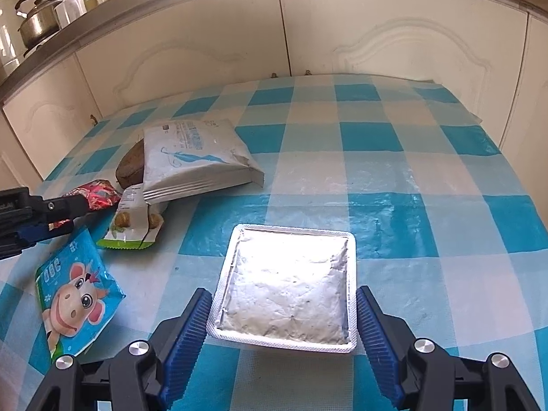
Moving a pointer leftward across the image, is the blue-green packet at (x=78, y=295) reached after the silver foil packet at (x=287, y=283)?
Yes.
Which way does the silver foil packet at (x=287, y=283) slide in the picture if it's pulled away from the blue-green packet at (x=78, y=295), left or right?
Right.
